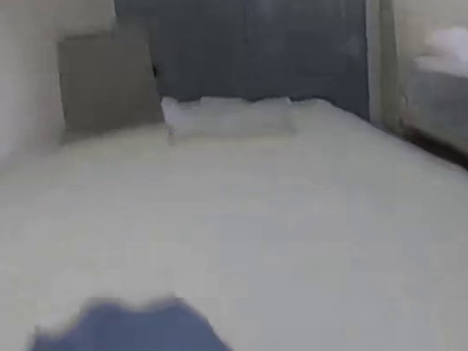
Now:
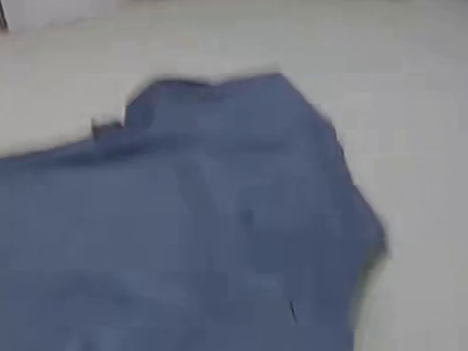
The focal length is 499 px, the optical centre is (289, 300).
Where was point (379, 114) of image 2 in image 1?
[267, 283]
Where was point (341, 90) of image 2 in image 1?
[229, 259]
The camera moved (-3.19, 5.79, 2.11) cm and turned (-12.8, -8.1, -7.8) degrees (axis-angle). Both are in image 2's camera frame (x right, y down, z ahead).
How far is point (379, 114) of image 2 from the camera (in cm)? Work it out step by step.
Match in image 1: (267, 283)
Lens distortion: too large to triangulate
Estimated depth ~ 47.6 cm
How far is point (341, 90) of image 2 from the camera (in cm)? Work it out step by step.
Match in image 1: (229, 259)
Lens distortion: too large to triangulate
Estimated depth ~ 52.5 cm
